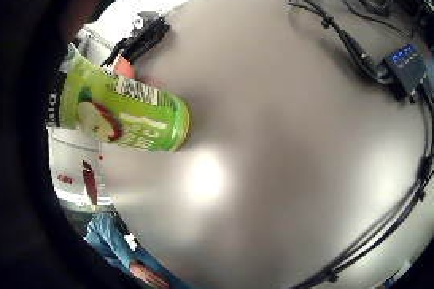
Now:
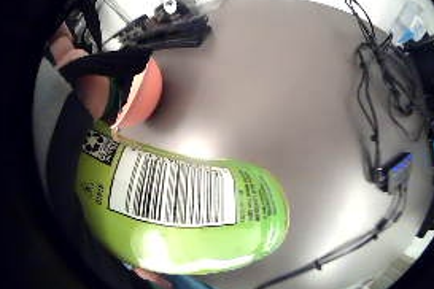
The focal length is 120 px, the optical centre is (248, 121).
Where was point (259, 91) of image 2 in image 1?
[197, 42]
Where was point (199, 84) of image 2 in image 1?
[157, 62]
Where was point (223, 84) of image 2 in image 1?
[172, 53]
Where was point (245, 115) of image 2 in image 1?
[184, 63]
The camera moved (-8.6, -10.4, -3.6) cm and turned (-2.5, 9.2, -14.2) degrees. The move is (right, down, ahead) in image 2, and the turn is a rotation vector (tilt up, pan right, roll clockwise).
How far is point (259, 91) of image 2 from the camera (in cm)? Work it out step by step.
Same point in image 1: (197, 42)
Lens distortion: too large to triangulate
Depth by eye ~ 17.3 cm
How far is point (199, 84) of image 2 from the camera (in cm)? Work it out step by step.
Same point in image 1: (157, 62)
Lens distortion: too large to triangulate
Depth by eye ~ 18.1 cm
